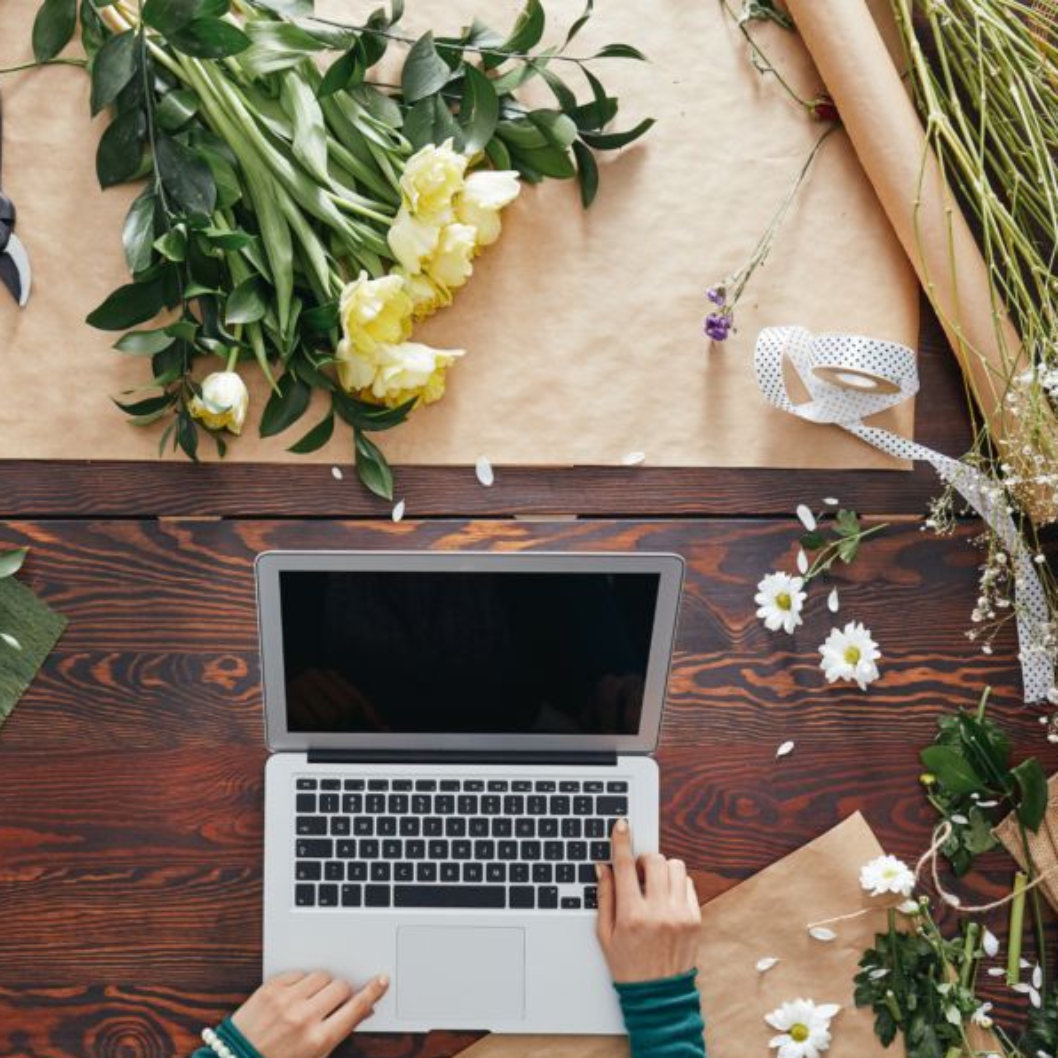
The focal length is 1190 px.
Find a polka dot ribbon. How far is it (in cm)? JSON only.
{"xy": [877, 389], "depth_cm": 101.6}
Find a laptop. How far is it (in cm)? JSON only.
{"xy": [457, 773], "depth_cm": 96.3}
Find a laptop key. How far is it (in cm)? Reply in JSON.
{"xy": [450, 897], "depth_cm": 97.0}
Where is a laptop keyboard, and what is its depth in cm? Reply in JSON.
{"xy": [453, 844], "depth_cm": 97.2}
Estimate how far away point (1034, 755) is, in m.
1.02
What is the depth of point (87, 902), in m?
1.01
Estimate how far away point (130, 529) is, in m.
1.03
